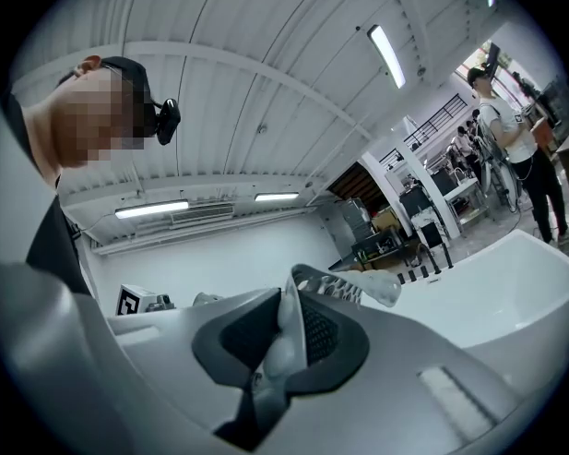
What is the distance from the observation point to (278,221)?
4.070m

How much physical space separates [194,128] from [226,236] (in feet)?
8.048

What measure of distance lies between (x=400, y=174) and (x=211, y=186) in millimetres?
3934

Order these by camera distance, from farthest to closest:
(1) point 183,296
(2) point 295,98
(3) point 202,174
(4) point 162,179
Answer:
1. (1) point 183,296
2. (3) point 202,174
3. (4) point 162,179
4. (2) point 295,98

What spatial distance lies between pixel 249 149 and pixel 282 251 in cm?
260.2

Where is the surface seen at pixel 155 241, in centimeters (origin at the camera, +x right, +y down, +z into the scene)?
(-269.7, 30.5, 230.6)

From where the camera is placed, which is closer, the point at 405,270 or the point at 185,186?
the point at 185,186

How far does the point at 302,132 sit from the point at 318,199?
254.1cm

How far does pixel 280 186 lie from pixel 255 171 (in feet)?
2.660

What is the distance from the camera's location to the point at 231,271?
2.975 metres

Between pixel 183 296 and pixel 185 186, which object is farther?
pixel 183 296

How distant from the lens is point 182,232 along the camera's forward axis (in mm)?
2537

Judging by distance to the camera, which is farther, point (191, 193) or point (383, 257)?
point (383, 257)

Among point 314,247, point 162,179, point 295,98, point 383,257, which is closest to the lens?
point 295,98

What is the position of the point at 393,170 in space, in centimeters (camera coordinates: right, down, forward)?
(255.6, -133.0, 264.8)

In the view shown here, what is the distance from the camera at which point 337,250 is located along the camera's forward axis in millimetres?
4578

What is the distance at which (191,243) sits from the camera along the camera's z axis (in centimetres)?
283.4

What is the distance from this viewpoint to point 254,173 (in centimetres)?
249.4

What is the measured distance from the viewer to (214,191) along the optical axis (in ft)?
7.851

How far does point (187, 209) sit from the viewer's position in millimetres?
2367

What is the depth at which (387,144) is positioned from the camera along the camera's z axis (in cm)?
256.0

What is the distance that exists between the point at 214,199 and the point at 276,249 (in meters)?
1.962

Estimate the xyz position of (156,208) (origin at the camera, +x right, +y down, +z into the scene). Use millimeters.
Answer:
(-1922, -280, 1651)
